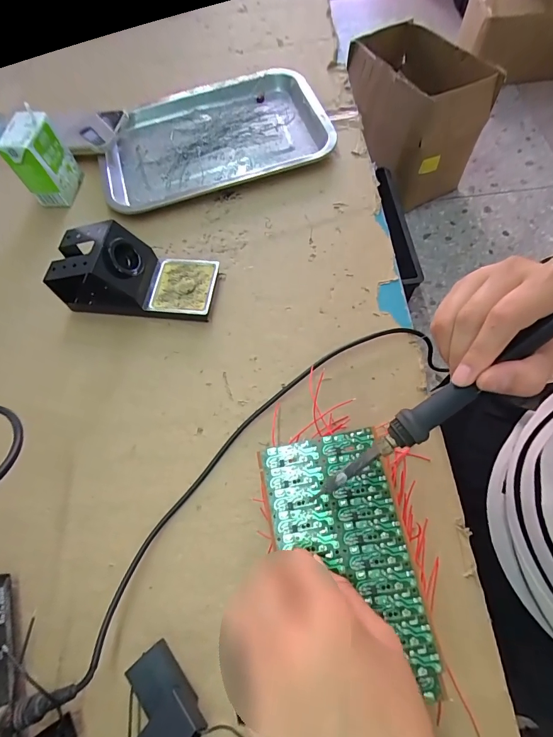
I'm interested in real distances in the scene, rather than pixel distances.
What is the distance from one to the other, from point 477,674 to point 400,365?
9.75 inches

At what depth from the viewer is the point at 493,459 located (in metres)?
0.398

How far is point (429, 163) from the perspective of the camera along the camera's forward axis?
1267 millimetres

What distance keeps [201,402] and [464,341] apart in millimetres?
245

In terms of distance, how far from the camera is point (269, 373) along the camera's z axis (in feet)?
1.244

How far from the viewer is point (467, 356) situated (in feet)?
0.730

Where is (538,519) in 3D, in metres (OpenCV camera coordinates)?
(0.231, 0.133, 0.329)

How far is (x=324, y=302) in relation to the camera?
16.11 inches

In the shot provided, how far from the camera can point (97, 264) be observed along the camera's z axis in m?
0.359

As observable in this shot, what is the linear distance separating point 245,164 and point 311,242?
16.1 centimetres

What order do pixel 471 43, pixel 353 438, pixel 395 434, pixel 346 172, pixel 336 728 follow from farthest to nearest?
pixel 471 43, pixel 346 172, pixel 353 438, pixel 395 434, pixel 336 728

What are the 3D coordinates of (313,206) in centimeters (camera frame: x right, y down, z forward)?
(4.6, -20.0, 46.1)

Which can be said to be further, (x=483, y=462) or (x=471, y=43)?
(x=471, y=43)

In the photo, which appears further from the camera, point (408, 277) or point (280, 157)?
point (408, 277)

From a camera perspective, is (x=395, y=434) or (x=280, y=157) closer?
(x=395, y=434)

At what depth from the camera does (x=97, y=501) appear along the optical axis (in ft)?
1.121

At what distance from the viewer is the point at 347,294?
0.406 m

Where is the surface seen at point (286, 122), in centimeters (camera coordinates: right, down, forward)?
(1.5, -35.1, 53.2)

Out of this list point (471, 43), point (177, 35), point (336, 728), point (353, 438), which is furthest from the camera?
point (471, 43)

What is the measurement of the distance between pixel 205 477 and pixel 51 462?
15.0 centimetres

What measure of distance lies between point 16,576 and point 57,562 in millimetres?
32

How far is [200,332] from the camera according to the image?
15.88 inches

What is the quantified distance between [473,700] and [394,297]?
1.120 ft
